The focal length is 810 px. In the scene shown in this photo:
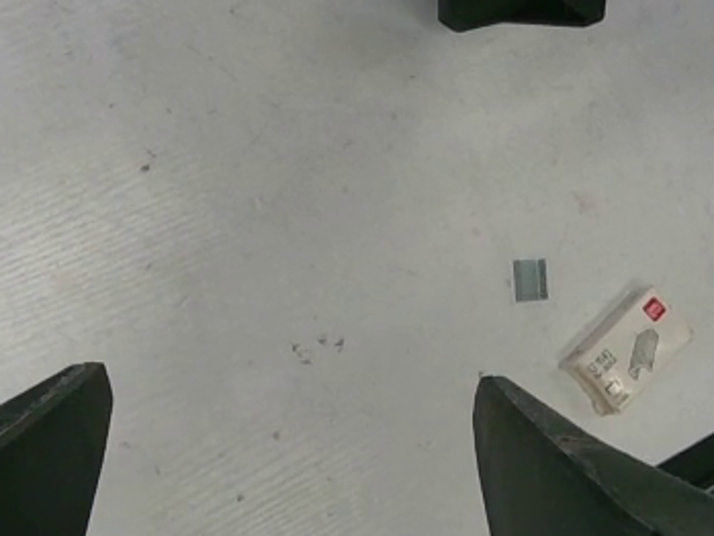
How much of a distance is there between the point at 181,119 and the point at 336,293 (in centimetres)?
9.6

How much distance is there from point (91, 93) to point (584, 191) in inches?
8.66

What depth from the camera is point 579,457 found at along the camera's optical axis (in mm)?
100

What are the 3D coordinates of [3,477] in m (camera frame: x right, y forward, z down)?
(-0.045, 0.099, 0.027)

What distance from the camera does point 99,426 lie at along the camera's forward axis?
0.14m

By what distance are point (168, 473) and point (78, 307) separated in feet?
0.25

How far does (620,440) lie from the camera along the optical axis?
14.52 inches

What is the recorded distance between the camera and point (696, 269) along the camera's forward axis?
386 millimetres

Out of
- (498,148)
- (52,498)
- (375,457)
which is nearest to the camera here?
(52,498)

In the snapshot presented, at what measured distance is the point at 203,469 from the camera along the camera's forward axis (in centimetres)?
32.0

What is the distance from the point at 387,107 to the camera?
353mm

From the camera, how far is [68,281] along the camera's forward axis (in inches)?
12.30

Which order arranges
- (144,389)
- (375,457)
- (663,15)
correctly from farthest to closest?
1. (663,15)
2. (375,457)
3. (144,389)

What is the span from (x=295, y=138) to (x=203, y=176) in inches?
1.67

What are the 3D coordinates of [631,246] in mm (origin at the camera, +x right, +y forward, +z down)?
(126, 378, -10)

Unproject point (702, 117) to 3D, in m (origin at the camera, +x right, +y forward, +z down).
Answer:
(0.165, 0.394, -0.071)

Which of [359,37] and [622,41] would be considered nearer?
[359,37]

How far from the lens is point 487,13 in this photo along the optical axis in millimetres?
320

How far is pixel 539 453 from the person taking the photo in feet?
0.35

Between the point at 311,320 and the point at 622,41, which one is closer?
the point at 311,320

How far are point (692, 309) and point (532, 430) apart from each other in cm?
30.3

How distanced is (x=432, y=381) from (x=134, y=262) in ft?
0.44

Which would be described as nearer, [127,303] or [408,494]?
[127,303]
